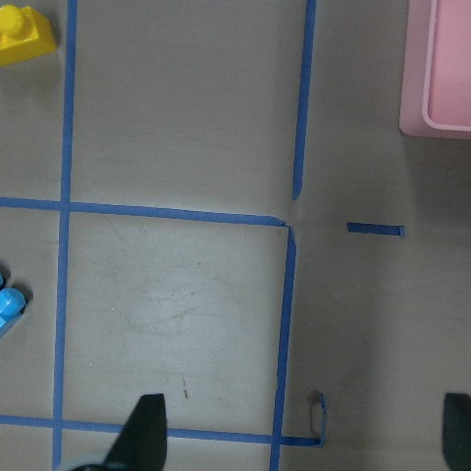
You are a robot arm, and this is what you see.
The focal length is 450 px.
### What's the sideways correction so the jaws line up with the yellow block at 18,34? Tell me briefly.
248 millimetres to the left.

### in gripper frame, up/down to the yellow block at 18,34? Tell me briefly.
It's 213 millimetres up.

### How far from the camera would you say the yellow block at 18,34 is? Tell me briefly.
I'd say 417 millimetres.

